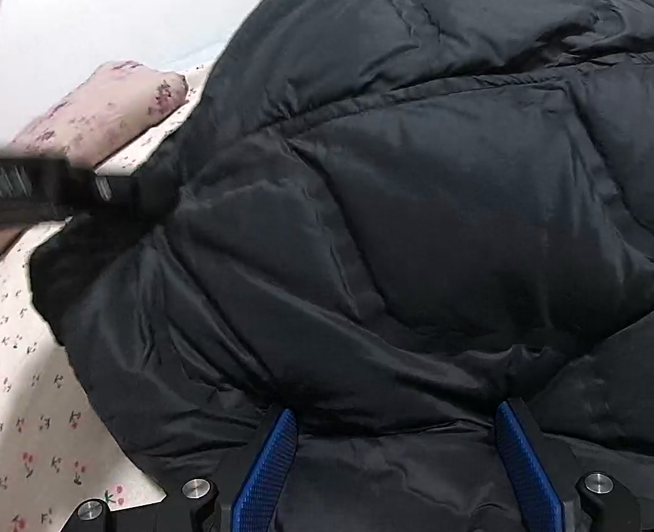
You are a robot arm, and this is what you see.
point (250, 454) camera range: 9 cm.
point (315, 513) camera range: 9 cm.
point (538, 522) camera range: 6 cm.
